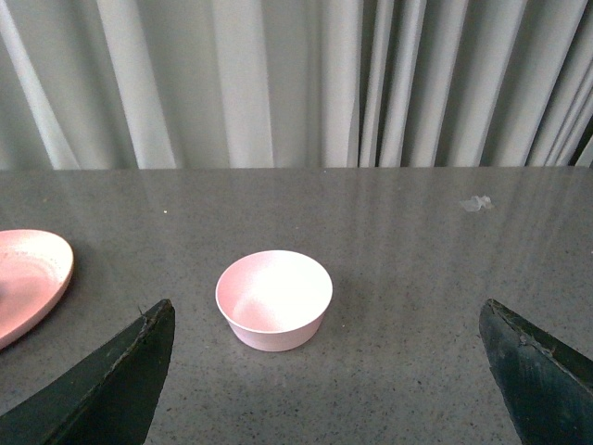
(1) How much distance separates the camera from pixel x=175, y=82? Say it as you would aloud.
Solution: twenty-six inches
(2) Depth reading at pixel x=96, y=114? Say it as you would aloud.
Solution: twenty-seven inches
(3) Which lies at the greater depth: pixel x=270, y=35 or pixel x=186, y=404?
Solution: pixel x=270, y=35
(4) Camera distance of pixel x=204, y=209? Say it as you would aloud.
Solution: twenty-three inches
